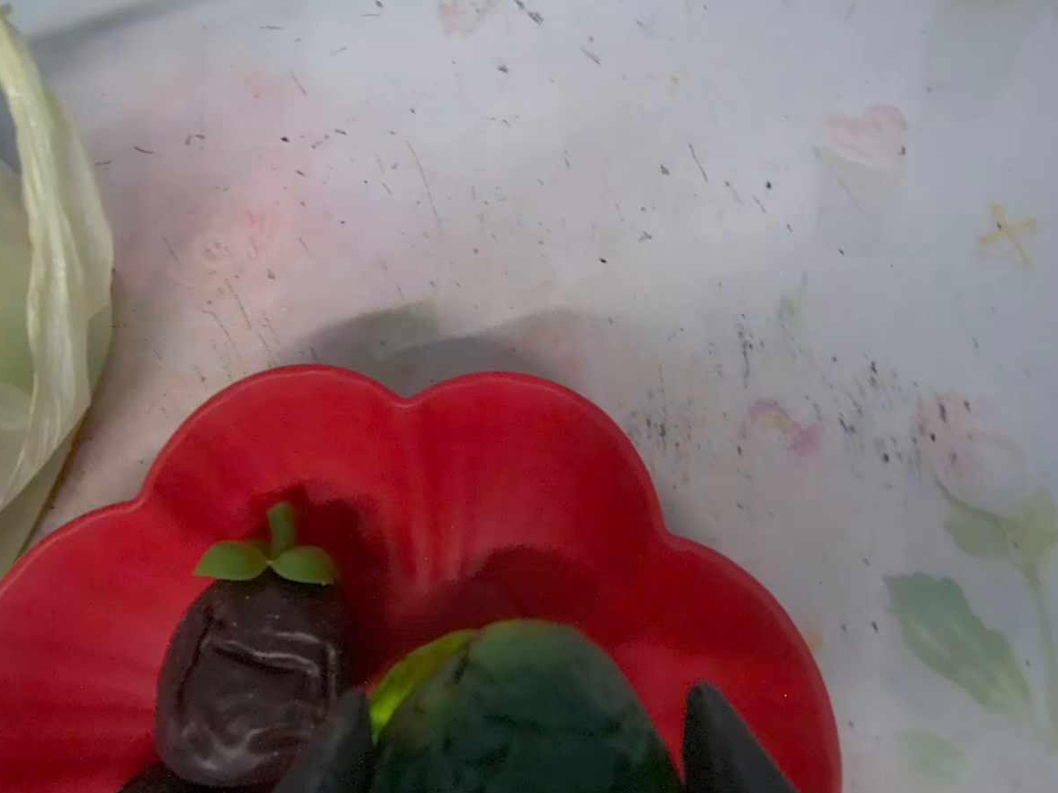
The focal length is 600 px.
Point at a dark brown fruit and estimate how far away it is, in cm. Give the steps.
Location: (255, 659)
Opposite edges: (160, 672), (346, 687)
Size in pixels = √((346 − 160)² + (687 − 672)²) = 187 px
True size ≈ 5.3 cm
Depth = focal length × true size ÷ size in pixels = 600 × 5.3 ÷ 187 = 17.0 cm
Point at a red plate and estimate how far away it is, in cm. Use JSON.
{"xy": [475, 496], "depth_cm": 21.1}
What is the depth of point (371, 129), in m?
0.285
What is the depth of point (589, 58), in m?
0.288
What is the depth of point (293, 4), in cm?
31.2
